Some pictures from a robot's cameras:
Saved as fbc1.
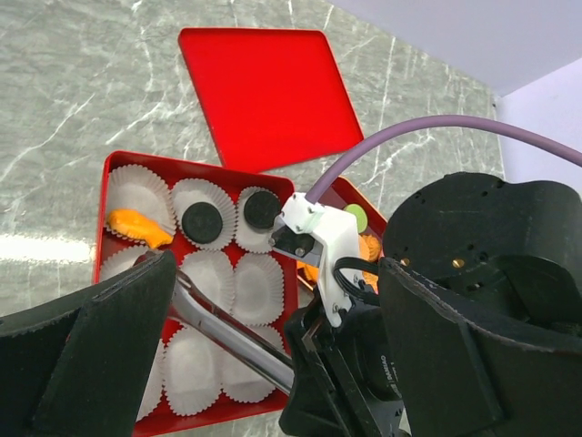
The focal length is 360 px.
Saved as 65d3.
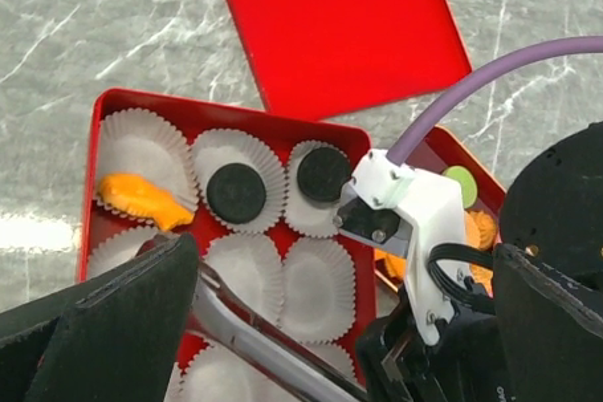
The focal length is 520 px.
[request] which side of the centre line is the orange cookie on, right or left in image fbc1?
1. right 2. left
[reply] 2
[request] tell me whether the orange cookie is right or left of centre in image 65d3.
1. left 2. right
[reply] 1
